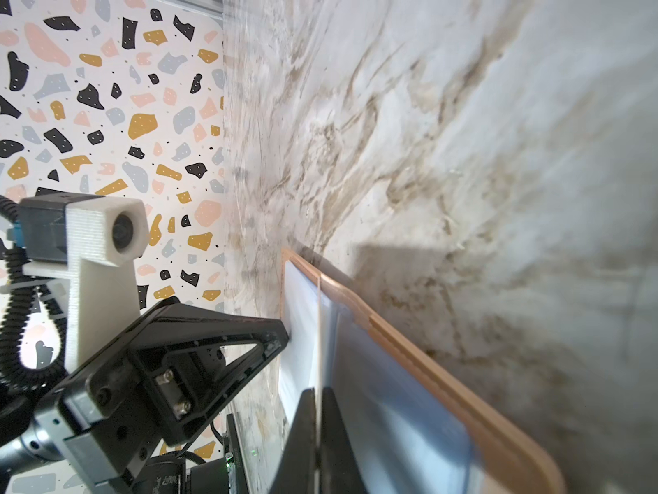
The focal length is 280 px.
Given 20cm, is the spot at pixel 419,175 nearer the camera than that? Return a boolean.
true

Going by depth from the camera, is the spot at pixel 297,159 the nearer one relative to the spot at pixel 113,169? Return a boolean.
true

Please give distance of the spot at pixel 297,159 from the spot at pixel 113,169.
57.4cm

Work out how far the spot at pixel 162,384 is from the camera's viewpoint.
15.0cm

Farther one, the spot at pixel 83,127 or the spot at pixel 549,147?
the spot at pixel 83,127

